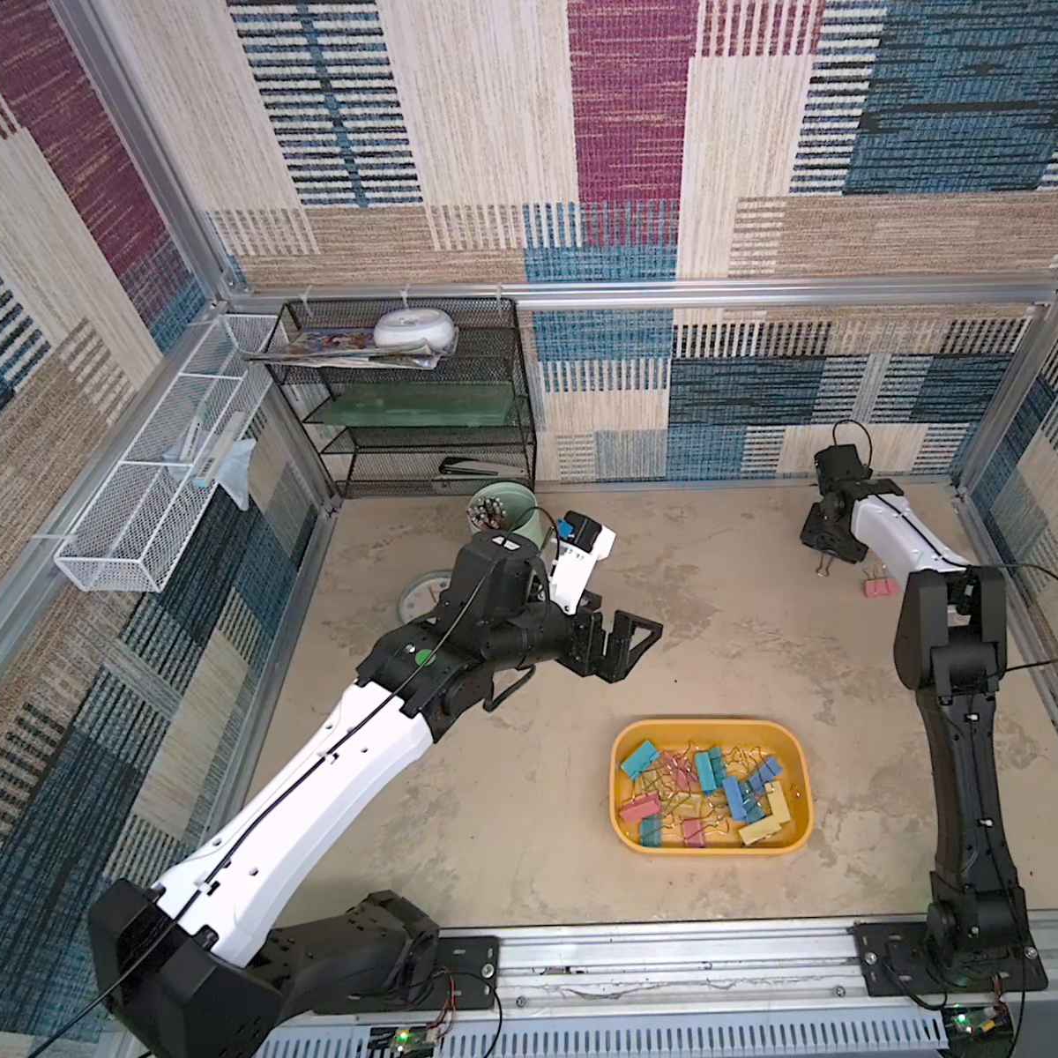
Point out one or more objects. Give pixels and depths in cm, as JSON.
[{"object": "magazines on shelf", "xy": [308, 346], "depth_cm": 92.7}, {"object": "black wire shelf rack", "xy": [398, 398], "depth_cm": 100.2}, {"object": "white oval device", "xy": [406, 329], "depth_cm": 90.5}]
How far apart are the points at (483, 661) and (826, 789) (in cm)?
55.9
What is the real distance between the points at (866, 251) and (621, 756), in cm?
76.9
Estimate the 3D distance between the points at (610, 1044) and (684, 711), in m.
0.392
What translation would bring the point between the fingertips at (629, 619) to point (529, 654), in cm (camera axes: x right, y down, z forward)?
-9.2, 1.9, -11.8
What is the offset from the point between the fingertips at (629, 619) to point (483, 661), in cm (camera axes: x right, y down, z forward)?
-12.0, 1.5, -18.1
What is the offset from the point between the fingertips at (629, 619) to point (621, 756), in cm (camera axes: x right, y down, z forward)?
-1.0, 19.3, 14.8
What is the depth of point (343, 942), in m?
0.560
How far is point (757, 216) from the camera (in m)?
0.896
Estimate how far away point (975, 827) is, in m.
0.667
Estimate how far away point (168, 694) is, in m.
0.836
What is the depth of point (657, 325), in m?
1.027
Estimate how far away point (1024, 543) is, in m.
1.104
